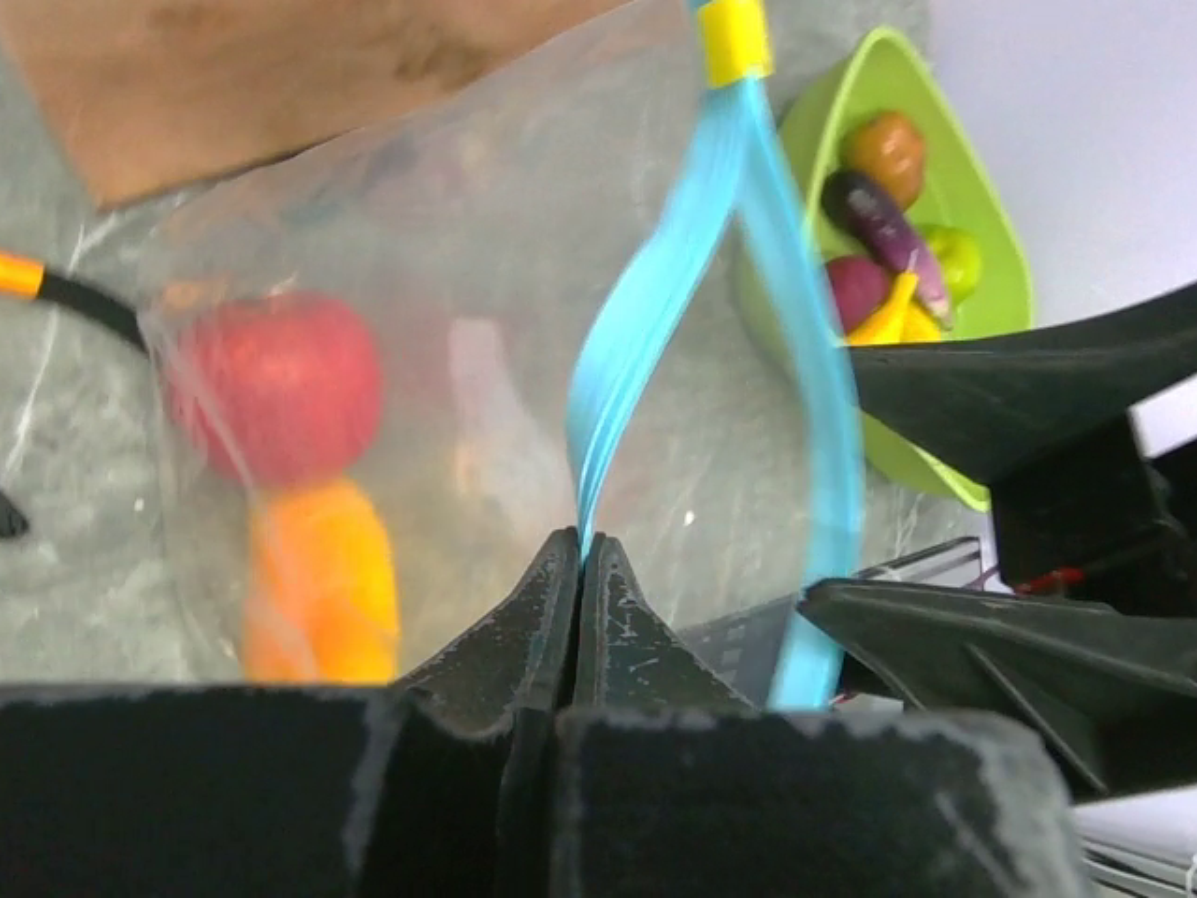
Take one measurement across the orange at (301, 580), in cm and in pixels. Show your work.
True size ≈ 5.9 cm
Endpoints: (251, 579), (393, 582)
Size in the image = √((393 - 251)² + (582 - 579)²) = 142 px
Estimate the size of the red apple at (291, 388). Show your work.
True size ≈ 8.2 cm
Endpoints: (169, 406), (378, 376)
Size in the image = √((378 - 169)² + (406 - 376)²) = 211 px
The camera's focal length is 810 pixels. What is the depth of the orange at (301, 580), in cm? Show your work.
Depth = focal length × true size / size in the image = 810 × 5.9 / 142 = 33.7 cm
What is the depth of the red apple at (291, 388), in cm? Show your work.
Depth = focal length × true size / size in the image = 810 × 8.2 / 211 = 31.5 cm
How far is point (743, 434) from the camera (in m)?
0.580
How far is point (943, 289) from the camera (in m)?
0.676
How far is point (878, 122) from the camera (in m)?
0.643
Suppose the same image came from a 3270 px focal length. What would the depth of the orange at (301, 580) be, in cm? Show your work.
Depth = focal length × true size / size in the image = 3270 × 5.9 / 142 = 135.9 cm
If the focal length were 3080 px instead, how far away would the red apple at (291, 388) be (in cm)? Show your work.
Depth = focal length × true size / size in the image = 3080 × 8.2 / 211 = 119.7 cm
